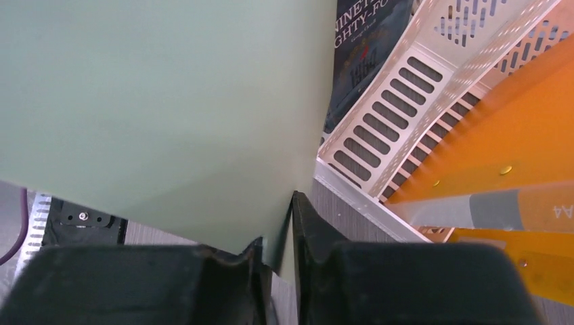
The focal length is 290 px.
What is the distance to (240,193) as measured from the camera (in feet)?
0.283

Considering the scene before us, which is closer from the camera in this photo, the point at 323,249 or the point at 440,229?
the point at 323,249

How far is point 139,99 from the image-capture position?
2.50 inches

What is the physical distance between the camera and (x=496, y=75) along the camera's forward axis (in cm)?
39.4

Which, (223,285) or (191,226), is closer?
(223,285)

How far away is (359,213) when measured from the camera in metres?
0.395

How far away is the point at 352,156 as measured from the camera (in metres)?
0.408

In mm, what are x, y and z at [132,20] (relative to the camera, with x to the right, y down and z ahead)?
(-33, -30, 61)

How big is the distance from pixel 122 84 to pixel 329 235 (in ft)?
0.219

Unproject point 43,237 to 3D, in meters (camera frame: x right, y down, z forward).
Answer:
(-0.330, 0.099, 0.390)

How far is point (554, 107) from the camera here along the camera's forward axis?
210 millimetres

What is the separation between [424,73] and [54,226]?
1.870 feet

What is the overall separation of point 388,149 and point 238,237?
0.366 m

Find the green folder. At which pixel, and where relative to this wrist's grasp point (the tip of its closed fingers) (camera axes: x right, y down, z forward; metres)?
(156, 101), offset (-0.027, -0.031, -0.084)

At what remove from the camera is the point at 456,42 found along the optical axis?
39.2 cm

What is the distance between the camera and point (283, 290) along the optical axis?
0.374m

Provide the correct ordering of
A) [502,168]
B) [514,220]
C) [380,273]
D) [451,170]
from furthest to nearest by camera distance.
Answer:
[451,170] → [502,168] → [514,220] → [380,273]
